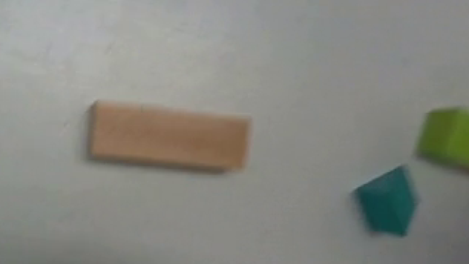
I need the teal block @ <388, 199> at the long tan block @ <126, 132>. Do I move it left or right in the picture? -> Left.
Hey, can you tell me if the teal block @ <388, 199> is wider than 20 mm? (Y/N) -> Y.
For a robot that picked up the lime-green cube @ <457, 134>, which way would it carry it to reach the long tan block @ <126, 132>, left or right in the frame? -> Left.
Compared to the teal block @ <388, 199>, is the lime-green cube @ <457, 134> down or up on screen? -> Up.
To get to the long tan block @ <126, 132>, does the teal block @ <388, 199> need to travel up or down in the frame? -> Up.
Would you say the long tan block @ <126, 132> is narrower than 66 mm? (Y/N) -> Y.
